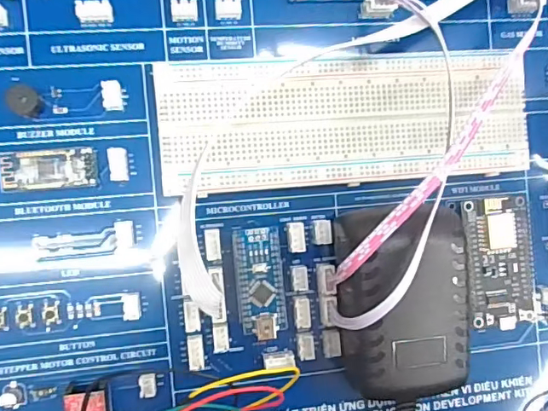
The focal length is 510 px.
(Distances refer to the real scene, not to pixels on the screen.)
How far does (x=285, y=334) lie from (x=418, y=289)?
0.065m

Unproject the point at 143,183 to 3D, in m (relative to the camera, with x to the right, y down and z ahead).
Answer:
(-0.056, -0.009, 0.221)

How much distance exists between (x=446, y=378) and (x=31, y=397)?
0.172 meters

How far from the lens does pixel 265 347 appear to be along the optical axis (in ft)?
0.741

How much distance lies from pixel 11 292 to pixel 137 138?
8.2 centimetres

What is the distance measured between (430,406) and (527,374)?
0.051m

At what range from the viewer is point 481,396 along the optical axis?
239 millimetres

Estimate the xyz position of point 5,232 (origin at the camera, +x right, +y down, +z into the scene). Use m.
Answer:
(-0.111, 0.011, 0.213)

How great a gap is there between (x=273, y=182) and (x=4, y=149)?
111 mm

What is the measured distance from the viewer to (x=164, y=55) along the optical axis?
0.222 metres

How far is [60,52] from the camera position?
21.6 cm

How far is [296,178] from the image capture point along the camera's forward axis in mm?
221

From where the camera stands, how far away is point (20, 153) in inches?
8.30

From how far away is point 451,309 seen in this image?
201 mm

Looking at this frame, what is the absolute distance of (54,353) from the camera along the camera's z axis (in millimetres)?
215

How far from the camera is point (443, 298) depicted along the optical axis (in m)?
0.200

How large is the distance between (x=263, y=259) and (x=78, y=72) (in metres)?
0.110

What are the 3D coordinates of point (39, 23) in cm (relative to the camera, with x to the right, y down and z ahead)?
(-9.6, -7.4, 21.5)
